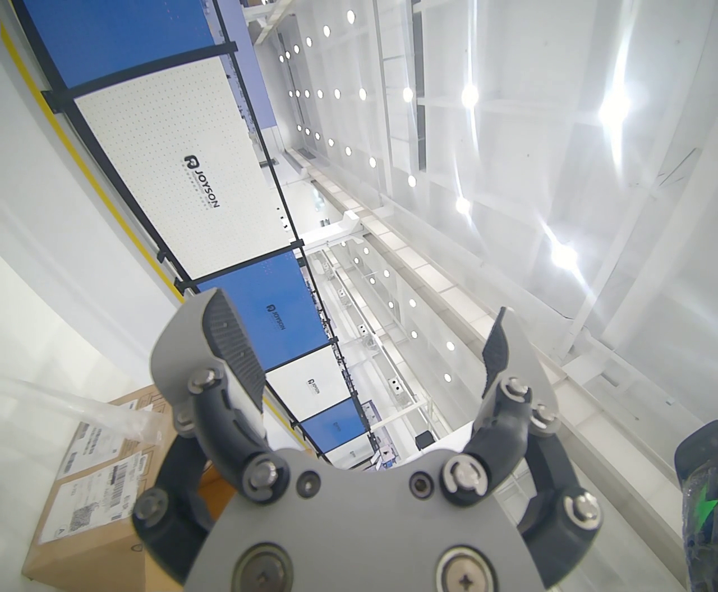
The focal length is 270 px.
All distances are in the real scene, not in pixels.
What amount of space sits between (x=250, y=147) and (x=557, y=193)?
257.10 inches

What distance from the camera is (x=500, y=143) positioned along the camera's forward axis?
21.582 ft

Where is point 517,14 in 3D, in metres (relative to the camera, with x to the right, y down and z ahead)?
(3.024, -5.659, 4.799)

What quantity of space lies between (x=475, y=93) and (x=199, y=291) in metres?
7.780

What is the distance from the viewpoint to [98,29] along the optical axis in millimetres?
1329

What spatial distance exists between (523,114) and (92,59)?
23.645 ft

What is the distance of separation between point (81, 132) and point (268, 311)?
2.036m

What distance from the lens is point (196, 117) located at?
5.892 ft

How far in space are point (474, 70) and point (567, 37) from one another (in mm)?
2380

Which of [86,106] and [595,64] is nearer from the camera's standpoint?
[86,106]

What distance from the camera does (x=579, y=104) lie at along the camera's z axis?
464.6cm

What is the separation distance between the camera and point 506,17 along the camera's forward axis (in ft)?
16.463

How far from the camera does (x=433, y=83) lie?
7686 millimetres

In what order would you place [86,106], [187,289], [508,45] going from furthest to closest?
[508,45]
[187,289]
[86,106]

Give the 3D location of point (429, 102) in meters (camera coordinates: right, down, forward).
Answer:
(1.969, -5.982, 8.067)

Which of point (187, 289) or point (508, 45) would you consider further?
point (508, 45)

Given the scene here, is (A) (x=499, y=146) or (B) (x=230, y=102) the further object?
(A) (x=499, y=146)

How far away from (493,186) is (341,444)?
7.558 metres

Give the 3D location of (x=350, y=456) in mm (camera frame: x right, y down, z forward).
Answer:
(-353, 3824, 6302)

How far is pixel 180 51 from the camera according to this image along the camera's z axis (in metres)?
1.563

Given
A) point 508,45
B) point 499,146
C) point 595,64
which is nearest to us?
point 595,64

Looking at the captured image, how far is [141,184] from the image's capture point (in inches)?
74.42

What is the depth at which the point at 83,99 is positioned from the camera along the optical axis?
1.493 m
